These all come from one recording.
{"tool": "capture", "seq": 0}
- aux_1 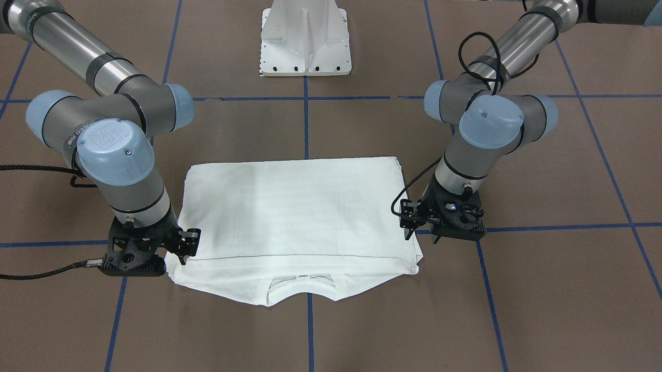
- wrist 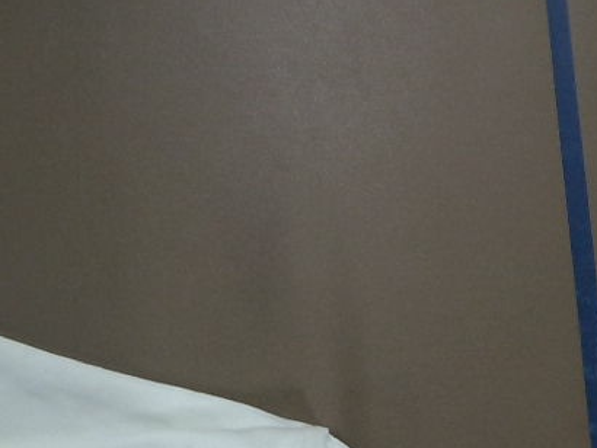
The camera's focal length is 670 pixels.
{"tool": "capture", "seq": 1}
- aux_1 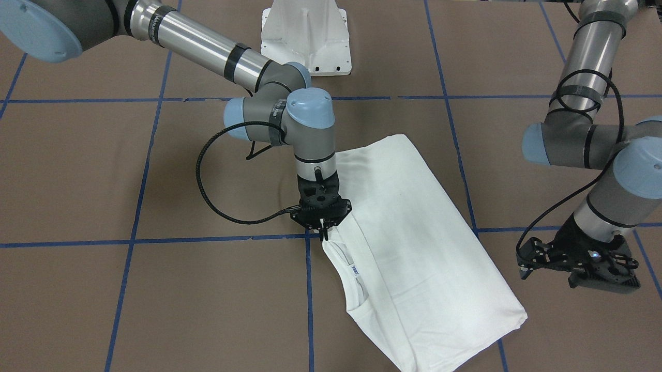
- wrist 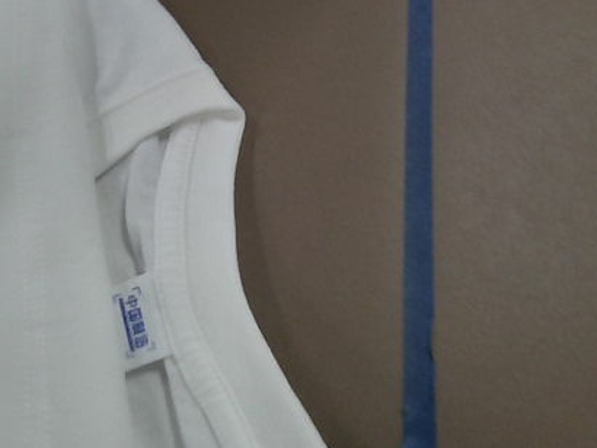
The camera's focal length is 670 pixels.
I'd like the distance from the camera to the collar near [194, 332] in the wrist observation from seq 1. Relative to the camera, the collar near [194, 332] in the wrist observation from seq 1 sits at a depth of 21.3 cm.
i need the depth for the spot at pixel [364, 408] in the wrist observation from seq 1 The camera is separated from the spot at pixel [364, 408] in the wrist observation from seq 1 by 20.8 cm.
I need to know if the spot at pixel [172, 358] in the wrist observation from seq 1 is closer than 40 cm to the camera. yes
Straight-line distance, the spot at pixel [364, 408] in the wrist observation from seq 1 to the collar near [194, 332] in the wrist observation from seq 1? The straight-line distance between the spot at pixel [364, 408] in the wrist observation from seq 1 and the collar near [194, 332] in the wrist observation from seq 1 is 5.8 cm.
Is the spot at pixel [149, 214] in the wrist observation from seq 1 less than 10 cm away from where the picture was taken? no
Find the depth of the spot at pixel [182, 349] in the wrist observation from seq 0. In camera coordinates, the spot at pixel [182, 349] in the wrist observation from seq 0 has a depth of 26.1 cm.
